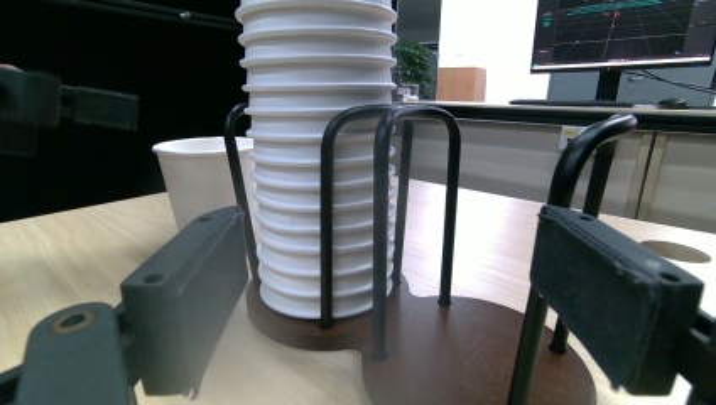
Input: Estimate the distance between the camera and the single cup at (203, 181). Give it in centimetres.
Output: 28.6
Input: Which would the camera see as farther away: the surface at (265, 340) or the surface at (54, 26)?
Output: surface at (54, 26)
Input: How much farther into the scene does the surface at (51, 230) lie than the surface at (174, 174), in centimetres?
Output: 9.3
